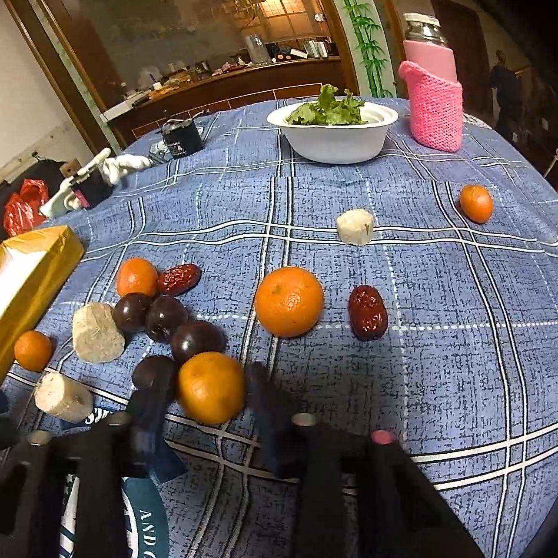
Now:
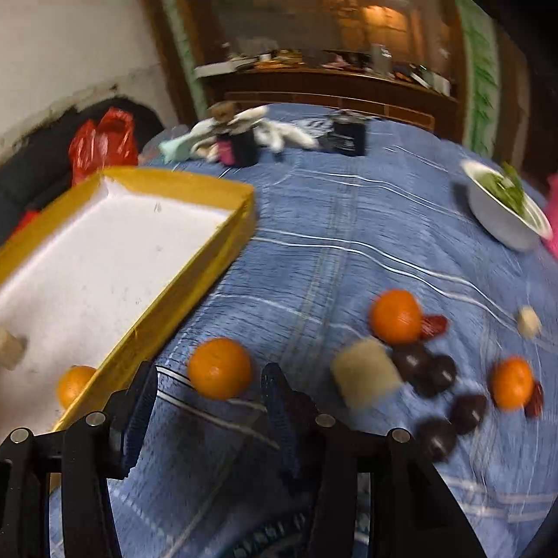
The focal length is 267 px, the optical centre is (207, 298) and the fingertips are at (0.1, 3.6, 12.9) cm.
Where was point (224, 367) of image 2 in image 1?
[28, 347]
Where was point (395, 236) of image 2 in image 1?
[176, 214]
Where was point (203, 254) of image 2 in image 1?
[27, 284]
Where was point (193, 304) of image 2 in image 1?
[37, 318]
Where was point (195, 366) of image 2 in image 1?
[17, 350]
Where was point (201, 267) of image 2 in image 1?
[28, 292]
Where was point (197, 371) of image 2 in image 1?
[17, 352]
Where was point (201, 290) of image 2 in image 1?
[38, 308]
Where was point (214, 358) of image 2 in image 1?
[21, 342]
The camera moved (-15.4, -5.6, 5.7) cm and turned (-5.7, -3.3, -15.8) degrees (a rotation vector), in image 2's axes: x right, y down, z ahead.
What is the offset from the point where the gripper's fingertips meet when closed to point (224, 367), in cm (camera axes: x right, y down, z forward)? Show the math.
Same point in image 1: (28, 347)
Lens distortion: too large to triangulate
Estimated depth ~ 13.5 cm
Right of the camera = (x - centre x) * depth / focal length = (224 - 207) * 13.5 / 267 = 0.9 cm
Down from the camera = (y - centre y) * depth / focal length = (367 - 298) * 13.5 / 267 = 3.5 cm
From the fingertips = (right, down, depth) - fingertips = (0.9, 3.5, 13.5) - (0.1, 3.6, 12.9) = (0.8, -0.1, 0.6) cm
Is that point where the fingertips would close? maybe
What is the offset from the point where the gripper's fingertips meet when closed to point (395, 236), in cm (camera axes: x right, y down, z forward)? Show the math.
Same point in image 1: (176, 214)
Lens distortion: too large to triangulate
Estimated depth ~ 18.6 cm
Right of the camera ~ 16.4 cm
Down from the camera ~ -5.5 cm
From the fingertips = (right, down, depth) - fingertips = (16.4, -5.5, 18.6) - (0.1, 3.6, 12.9) = (16.3, -9.1, 5.7) cm
Is that point where the fingertips would close? no
